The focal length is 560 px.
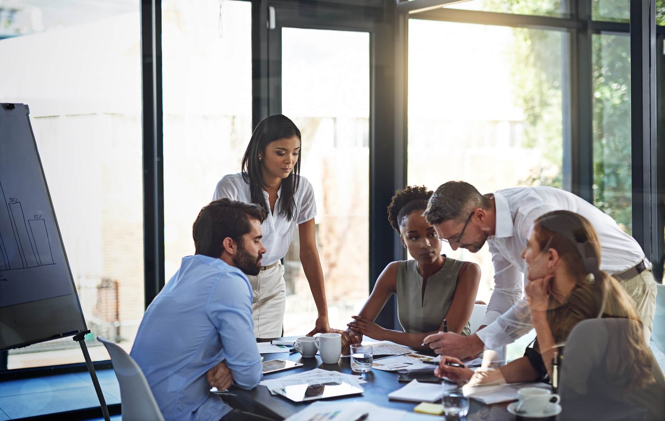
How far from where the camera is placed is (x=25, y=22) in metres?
3.27

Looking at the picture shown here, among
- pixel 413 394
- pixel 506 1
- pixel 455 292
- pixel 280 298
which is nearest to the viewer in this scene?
pixel 413 394

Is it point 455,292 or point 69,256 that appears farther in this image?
point 69,256

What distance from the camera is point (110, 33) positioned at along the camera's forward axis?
3.42 metres

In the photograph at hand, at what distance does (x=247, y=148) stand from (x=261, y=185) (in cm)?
21

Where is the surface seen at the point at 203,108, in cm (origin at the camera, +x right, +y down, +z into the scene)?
(-82, -65, 355)

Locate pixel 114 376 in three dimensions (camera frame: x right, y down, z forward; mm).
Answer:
(-1339, 1021, 3463)

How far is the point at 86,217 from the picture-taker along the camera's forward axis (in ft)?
11.2

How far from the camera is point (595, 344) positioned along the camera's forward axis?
155 centimetres

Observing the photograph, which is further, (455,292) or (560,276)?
(455,292)

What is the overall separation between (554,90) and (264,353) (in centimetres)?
226

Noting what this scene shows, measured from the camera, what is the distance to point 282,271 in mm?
2803

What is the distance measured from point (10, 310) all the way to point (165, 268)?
3.77 ft

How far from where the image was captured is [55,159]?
3.34 meters

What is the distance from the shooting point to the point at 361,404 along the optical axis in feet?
4.86

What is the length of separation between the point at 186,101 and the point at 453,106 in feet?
5.55

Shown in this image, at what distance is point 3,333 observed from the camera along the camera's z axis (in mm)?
2408

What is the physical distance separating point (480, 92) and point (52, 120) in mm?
2592

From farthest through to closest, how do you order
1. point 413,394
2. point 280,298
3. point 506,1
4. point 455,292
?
point 506,1 → point 280,298 → point 455,292 → point 413,394

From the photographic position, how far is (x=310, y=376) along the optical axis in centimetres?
173

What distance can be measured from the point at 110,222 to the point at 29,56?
3.49 feet

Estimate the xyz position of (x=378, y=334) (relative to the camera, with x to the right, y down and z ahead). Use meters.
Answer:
(0.18, 0.49, 2.20)
